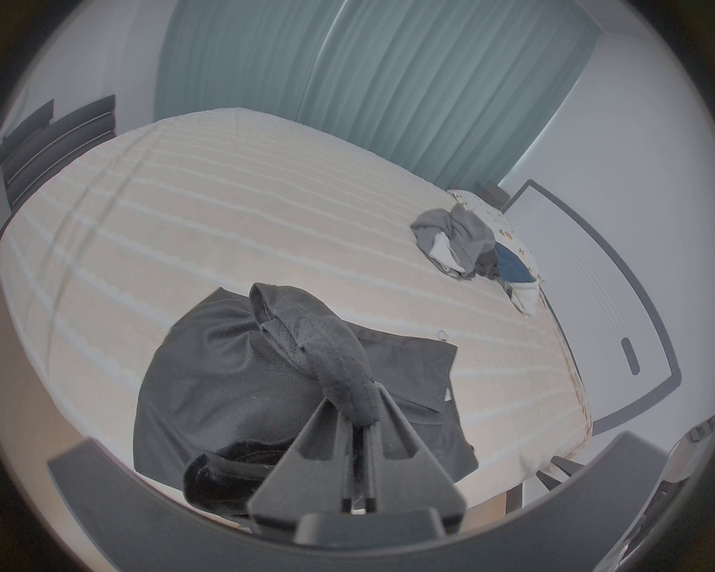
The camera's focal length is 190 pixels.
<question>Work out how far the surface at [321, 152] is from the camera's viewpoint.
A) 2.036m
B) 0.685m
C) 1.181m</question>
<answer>B</answer>
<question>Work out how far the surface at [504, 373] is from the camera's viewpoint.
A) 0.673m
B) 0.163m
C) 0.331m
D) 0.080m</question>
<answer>C</answer>
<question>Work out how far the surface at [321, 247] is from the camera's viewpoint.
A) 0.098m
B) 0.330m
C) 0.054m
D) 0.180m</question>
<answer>B</answer>
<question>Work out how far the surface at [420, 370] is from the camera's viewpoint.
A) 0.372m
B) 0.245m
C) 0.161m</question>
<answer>B</answer>
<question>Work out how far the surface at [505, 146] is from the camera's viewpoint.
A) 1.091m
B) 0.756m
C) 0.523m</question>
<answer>A</answer>
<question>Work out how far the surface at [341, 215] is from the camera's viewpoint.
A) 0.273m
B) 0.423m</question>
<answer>B</answer>
